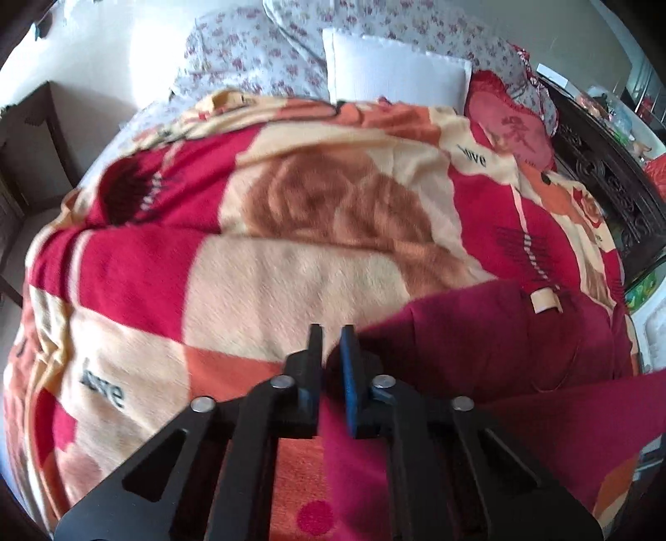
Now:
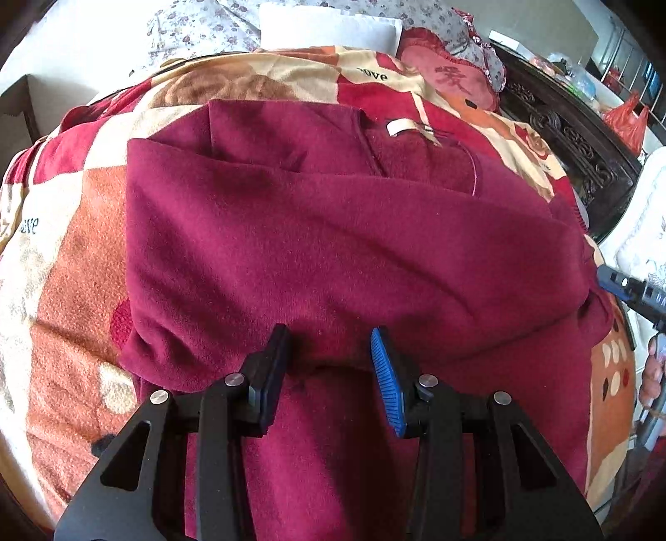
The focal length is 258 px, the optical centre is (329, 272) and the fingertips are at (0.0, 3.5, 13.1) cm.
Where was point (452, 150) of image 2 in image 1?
[571, 315]
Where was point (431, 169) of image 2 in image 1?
[560, 352]
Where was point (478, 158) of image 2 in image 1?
[583, 316]
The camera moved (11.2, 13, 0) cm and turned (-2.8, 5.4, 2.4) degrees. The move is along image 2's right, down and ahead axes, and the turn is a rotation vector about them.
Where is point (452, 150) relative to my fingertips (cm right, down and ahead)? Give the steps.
Match in image 1: (571, 315)
Lens distortion: too large to triangulate
Estimated depth ≈ 18.6 cm
Right of the camera ≈ 10.6 cm
Down from the camera ≈ -10.5 cm
From the fingertips = (right, down, depth) - fingertips = (10.6, -10.5, 18.6) - (0.0, 3.5, 13.1) = (10.6, -14.0, 5.5) cm
Between the fingers? no
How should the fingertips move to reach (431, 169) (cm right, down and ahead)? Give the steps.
Match in image 1: (560, 352)
Lens distortion: too large to triangulate
Estimated depth ≈ 17.3 cm
Right of the camera ≈ 7.7 cm
Down from the camera ≈ -7.8 cm
From the fingertips = (right, down, depth) - fingertips = (7.7, -7.8, 17.3) - (0.0, 3.5, 13.1) = (7.7, -11.3, 4.2) cm
Between the fingers? no
